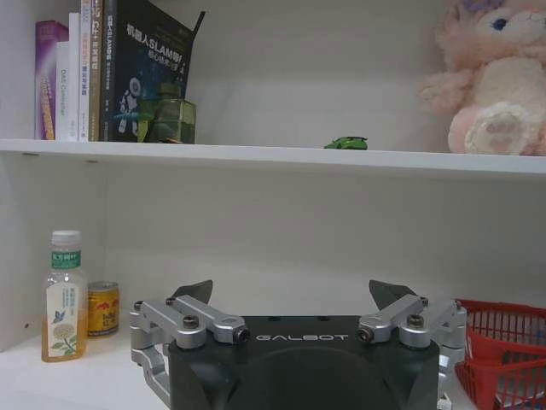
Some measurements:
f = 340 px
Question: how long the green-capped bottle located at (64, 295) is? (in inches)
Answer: The estimate for the length of the green-capped bottle located at (64, 295) is 8 in.

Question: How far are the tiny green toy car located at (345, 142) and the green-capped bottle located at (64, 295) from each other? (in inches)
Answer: The estimated distance from the green-capped bottle located at (64, 295) to the tiny green toy car located at (345, 142) is 19 in.

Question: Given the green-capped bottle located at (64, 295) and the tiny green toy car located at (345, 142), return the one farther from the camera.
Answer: Of the green-capped bottle located at (64, 295) and the tiny green toy car located at (345, 142), the more distant from the viewpoint is the green-capped bottle.

